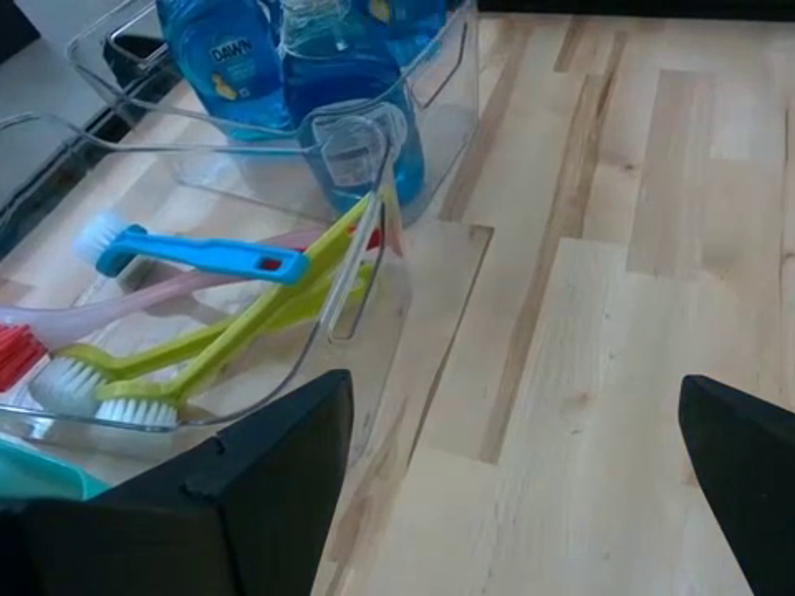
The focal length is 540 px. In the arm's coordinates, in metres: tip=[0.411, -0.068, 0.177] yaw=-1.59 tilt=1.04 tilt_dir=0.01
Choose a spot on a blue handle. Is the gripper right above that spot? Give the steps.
Blue handle: at (242, 259)
Going straight down, the gripper lands at: (517, 587)
Offset right in the image ≈ -0.140 m
Offset up in the image ≈ 0.148 m
Image right, in the arm's axes = (cos(yaw), sin(yaw)) = (cos(-1.59), sin(-1.59)) = (-0.019, -1.000)
Image up, in the arm's axes = (-sin(yaw), cos(yaw)) = (1.000, -0.019)
Move = offset right · image right + offset up · image up = -0.140 · (-0.019, -1.000) + 0.148 · (1.000, -0.019) = (0.151, 0.137) m
New position = tip + move = (0.411, -0.068) + (0.151, 0.137) = (0.562, 0.069) m
Length of the move = √(0.151² + 0.137²) = 0.204 m
Lined up (within 0.02 m)? 0.204 ≥ 0.02, so no
